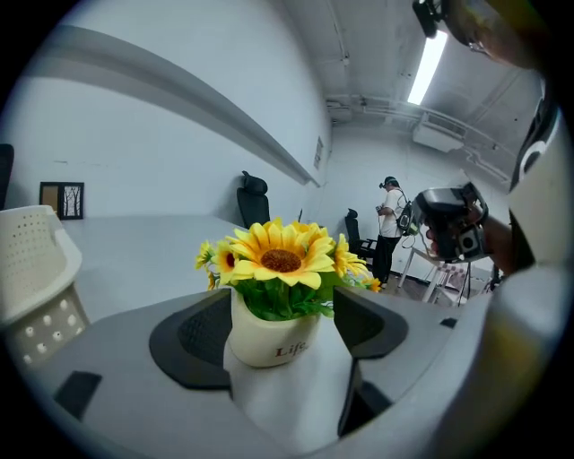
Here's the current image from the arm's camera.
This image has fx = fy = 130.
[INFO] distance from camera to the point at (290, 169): 173.9 cm
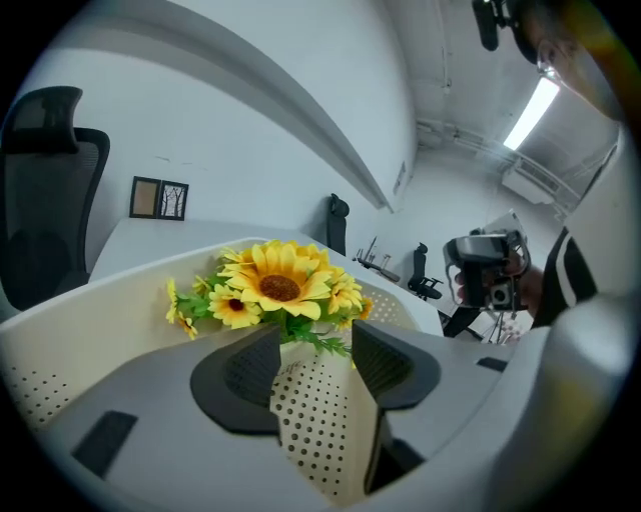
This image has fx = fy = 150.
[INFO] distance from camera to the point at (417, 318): 47.7 cm
